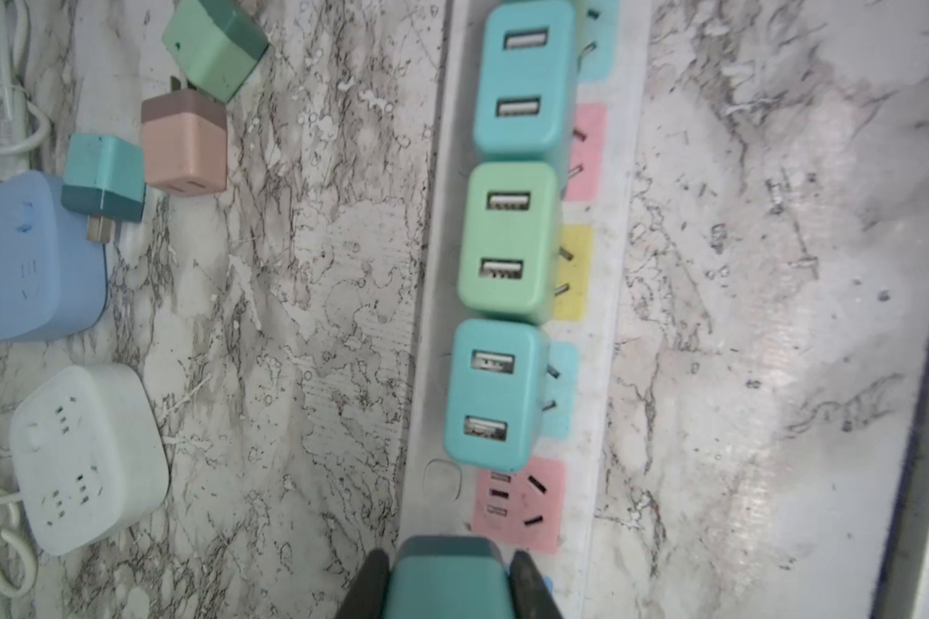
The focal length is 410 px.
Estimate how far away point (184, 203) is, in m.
0.26
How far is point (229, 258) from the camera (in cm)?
24.8
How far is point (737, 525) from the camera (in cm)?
16.3
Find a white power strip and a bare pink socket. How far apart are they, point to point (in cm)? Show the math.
White power strip: pixel (611, 252), depth ≈ 15.0 cm
Bare pink socket: pixel (520, 505), depth ≈ 16.1 cm
Gap in the image plane ≈ 9.6 cm
Depth gap = 16.1 - 15.0 = 1.1 cm
Distance = √(gap in the image plane² + depth gap²) = √(9.6² + 1.1²) = 9.7 cm
